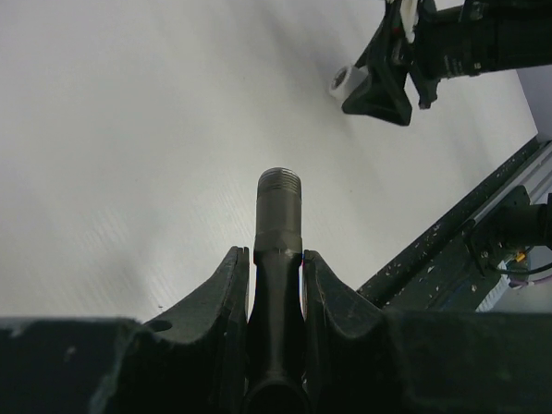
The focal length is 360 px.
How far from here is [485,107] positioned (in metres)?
0.599

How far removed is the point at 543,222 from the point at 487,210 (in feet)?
0.250

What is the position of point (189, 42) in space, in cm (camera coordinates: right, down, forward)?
(-8.2, -15.5, 34.2)

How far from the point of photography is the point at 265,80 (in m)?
0.381

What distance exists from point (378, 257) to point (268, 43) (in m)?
0.272

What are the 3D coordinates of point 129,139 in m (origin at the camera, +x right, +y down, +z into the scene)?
(-0.122, -0.057, 0.304)

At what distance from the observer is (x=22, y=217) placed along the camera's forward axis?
0.853ft

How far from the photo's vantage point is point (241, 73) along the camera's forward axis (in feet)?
1.204

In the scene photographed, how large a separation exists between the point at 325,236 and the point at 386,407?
1.164 feet

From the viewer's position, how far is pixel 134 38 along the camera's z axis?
0.317 metres

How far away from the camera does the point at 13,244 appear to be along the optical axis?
0.255m

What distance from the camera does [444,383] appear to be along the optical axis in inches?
1.17

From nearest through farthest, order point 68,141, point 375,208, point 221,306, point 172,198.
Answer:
point 221,306 → point 68,141 → point 172,198 → point 375,208

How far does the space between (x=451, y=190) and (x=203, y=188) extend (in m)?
0.374

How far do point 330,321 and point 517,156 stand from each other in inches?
28.49

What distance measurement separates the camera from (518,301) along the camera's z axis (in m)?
0.571

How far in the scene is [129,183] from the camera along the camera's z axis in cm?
30.0

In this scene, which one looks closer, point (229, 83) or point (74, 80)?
point (74, 80)

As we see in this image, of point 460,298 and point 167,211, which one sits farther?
point 460,298

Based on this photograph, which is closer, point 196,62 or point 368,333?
point 368,333

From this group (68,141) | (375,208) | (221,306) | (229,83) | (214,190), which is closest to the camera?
(221,306)

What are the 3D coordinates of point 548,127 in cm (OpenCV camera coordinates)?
(55.4, -16.1, 71.9)

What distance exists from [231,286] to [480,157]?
58.9 centimetres
